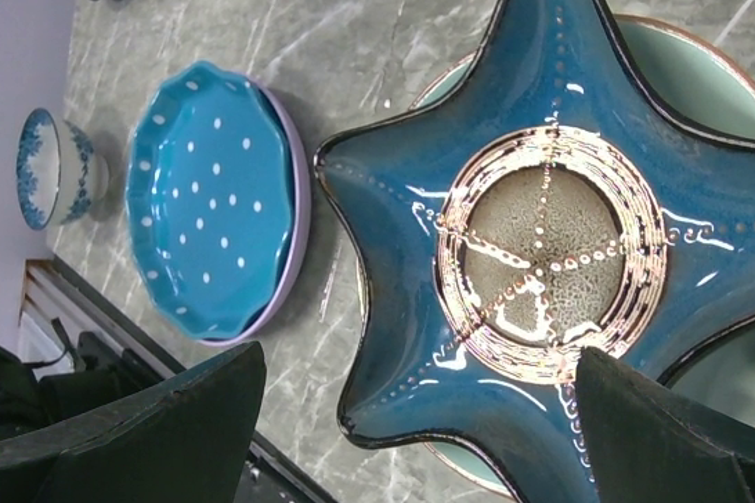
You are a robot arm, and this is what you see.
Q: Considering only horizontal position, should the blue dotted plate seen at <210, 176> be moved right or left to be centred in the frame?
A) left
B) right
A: B
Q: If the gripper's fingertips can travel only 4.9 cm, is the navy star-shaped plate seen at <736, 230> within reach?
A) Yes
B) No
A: B
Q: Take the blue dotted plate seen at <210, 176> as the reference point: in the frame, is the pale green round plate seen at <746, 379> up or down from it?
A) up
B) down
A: B
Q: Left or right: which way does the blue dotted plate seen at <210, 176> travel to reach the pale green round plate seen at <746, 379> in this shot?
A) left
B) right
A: B
